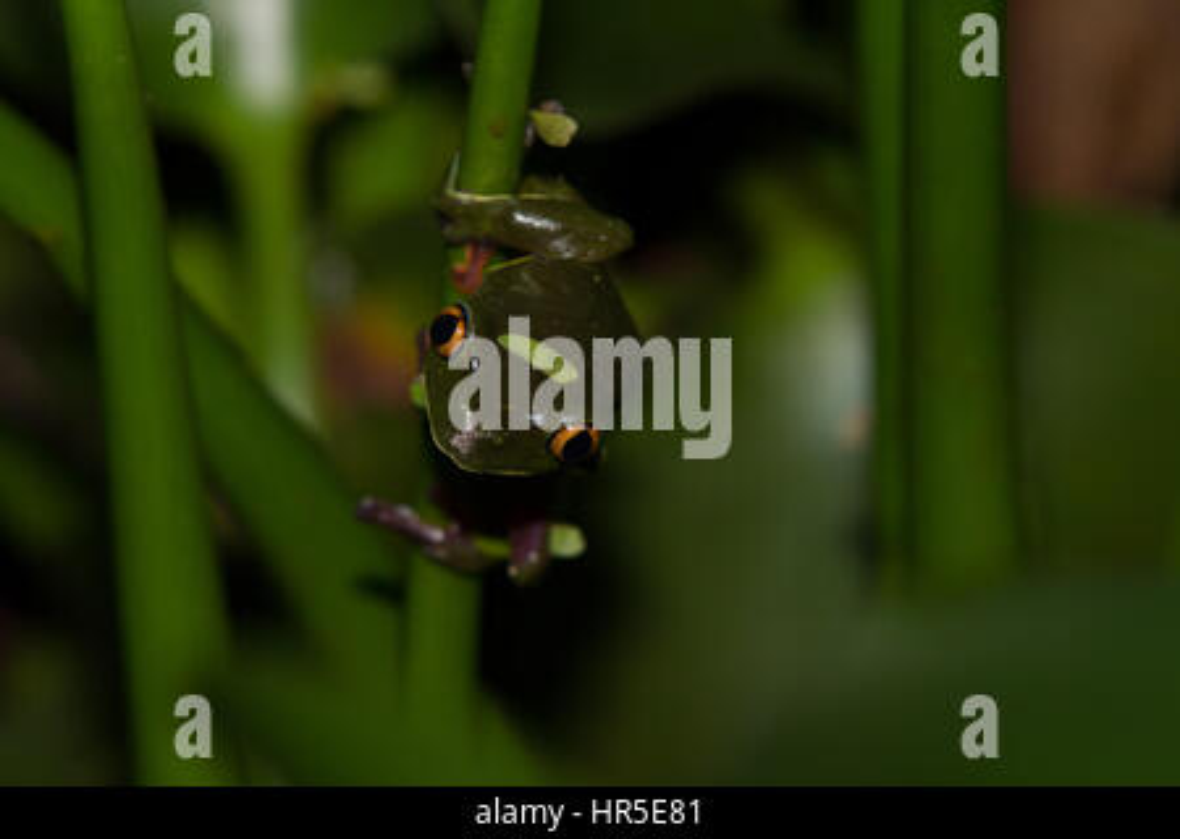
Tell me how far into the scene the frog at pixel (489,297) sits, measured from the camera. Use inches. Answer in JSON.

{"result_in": 8}

